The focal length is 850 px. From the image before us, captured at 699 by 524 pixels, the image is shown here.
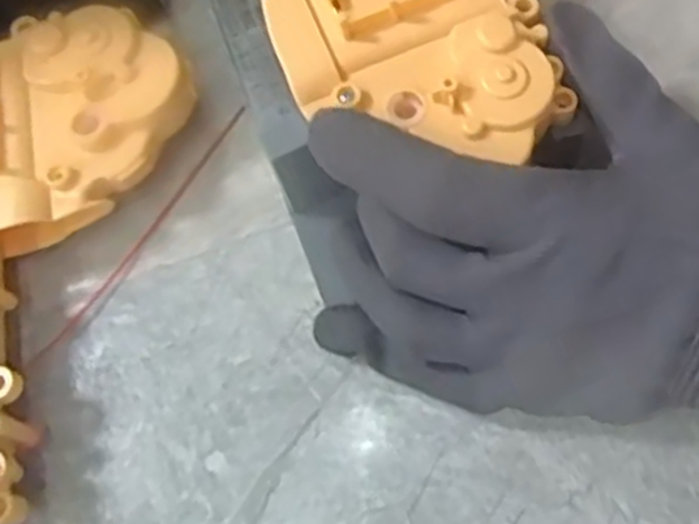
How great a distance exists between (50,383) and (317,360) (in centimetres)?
8.2

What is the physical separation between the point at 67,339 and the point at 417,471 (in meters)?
0.12

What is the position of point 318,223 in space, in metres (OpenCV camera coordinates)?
(-0.009, -0.013, 0.275)

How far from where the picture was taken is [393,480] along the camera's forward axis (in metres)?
0.26

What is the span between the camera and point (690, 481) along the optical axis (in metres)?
0.25

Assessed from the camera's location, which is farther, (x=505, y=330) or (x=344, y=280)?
(x=344, y=280)

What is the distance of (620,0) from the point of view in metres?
0.30

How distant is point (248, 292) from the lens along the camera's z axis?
0.28 m

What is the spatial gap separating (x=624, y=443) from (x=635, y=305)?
6.5cm

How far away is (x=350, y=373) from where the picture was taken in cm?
27.2

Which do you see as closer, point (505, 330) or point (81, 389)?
point (505, 330)

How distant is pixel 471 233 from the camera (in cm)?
21.2

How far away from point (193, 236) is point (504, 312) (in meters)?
0.12

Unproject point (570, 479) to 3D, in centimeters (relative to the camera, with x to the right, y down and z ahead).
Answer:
(6.5, 6.2, 25.5)

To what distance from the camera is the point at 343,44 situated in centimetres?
24.1

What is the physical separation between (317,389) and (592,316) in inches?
3.74

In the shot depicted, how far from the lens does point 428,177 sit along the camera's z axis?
0.21 meters

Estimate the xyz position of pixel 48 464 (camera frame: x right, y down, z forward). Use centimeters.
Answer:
(-8.7, 5.7, 27.5)

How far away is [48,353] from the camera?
0.932ft
